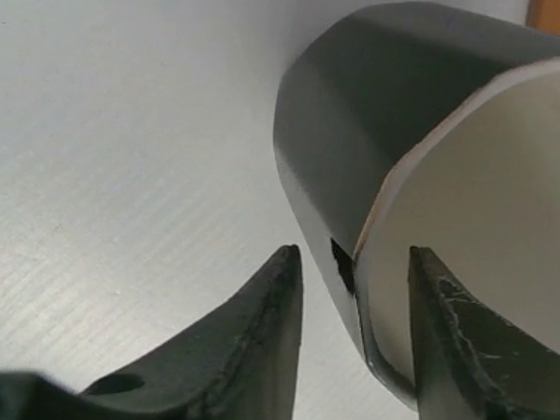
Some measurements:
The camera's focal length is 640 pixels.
### Along the viewing direction, how far away is the spot at pixel x=278, y=272?
[a] 6.2 centimeters [b] 48.4 centimeters [c] 24.5 centimeters [d] 12.4 centimeters
d

### Can you tell me whether the spot at pixel x=415, y=273 or the spot at pixel x=432, y=334 is closer to the camera?
[a] the spot at pixel x=432, y=334 [b] the spot at pixel x=415, y=273
a

### The spot at pixel x=86, y=18 is it farther from camera than the spot at pixel x=205, y=325?
[a] Yes [b] No
a

### Camera-to-spot at pixel x=21, y=263 range?
[a] 21.4 centimeters [b] 39.1 centimeters
a

### Say the depth of the spot at pixel x=11, y=5.
[a] 18.6 centimeters [b] 33.5 centimeters [c] 60.3 centimeters
a

### In three-dimensional space, how far apart are the spot at pixel x=11, y=5 and the spot at pixel x=278, y=272?
[a] 6.8 centimeters [b] 11.9 centimeters
b

